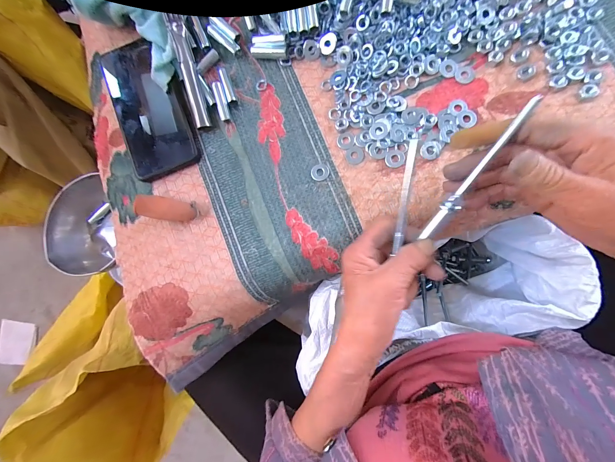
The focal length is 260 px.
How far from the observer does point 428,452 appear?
0.181 meters

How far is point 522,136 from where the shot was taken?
195mm

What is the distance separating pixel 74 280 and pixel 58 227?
0.639 metres

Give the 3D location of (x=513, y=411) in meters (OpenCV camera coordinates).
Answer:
(0.140, 0.122, 0.178)

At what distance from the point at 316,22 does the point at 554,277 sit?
1.260 feet

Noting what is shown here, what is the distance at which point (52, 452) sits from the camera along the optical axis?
1.348ft

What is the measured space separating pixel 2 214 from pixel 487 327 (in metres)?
1.245

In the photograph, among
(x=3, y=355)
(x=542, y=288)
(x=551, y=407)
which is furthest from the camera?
(x=3, y=355)

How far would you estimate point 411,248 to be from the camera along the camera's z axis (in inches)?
8.89

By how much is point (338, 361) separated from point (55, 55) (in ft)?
2.331

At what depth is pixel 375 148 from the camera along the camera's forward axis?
0.890 ft

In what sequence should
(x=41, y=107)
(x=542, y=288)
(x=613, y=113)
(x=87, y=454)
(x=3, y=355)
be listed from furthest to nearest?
1. (x=3, y=355)
2. (x=41, y=107)
3. (x=87, y=454)
4. (x=542, y=288)
5. (x=613, y=113)

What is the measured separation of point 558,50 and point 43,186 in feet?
4.274

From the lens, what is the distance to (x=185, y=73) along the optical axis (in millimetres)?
283

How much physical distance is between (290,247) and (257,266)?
0.041 meters

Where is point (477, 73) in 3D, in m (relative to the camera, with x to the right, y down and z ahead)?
(0.174, -0.161, 0.268)

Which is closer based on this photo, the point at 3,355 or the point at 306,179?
the point at 306,179

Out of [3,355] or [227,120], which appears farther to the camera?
[3,355]

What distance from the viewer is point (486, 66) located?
10.48 inches

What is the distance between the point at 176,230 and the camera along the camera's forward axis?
11.52 inches

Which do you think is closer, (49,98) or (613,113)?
(613,113)

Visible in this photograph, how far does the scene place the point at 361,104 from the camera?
28.0 centimetres

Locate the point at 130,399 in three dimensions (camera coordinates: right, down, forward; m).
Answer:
(-0.388, 0.367, 0.573)
